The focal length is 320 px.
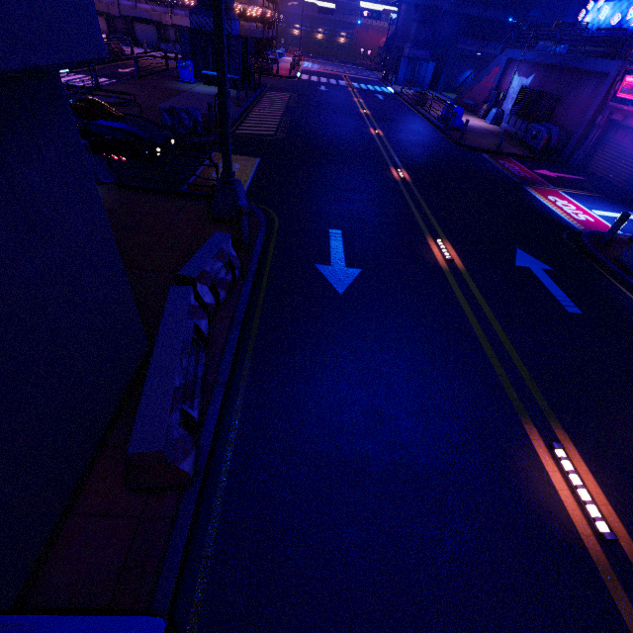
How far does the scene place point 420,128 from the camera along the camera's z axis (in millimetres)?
21625

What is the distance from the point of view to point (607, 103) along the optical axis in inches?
641

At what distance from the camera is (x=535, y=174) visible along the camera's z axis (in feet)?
53.7

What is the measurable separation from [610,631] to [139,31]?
49075 millimetres

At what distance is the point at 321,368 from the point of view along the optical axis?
5.22 meters

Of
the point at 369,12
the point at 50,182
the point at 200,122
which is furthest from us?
the point at 369,12

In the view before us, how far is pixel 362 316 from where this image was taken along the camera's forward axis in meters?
6.31

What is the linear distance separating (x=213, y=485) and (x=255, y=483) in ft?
1.62

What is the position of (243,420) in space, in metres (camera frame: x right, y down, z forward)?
(-1.00, 1.44, 4.37)

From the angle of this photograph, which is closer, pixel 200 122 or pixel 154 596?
pixel 154 596

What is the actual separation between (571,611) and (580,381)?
379cm

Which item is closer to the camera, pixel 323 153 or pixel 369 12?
pixel 323 153

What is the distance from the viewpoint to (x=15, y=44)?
188cm

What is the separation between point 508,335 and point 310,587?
568cm

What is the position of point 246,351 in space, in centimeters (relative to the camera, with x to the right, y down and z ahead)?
(-116, 59, 528)

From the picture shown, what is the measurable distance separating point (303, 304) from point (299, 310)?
0.21 metres

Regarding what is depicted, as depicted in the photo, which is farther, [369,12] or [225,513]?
[369,12]

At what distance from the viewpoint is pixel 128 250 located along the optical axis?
6605 mm

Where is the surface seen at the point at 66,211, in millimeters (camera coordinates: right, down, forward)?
(-2219, -936, 2812)

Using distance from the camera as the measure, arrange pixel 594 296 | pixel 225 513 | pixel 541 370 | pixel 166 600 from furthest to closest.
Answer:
pixel 594 296 → pixel 541 370 → pixel 225 513 → pixel 166 600

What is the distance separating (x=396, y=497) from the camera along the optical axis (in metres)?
3.90

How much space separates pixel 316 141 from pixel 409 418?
14.9 m

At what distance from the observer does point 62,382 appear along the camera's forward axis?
297cm
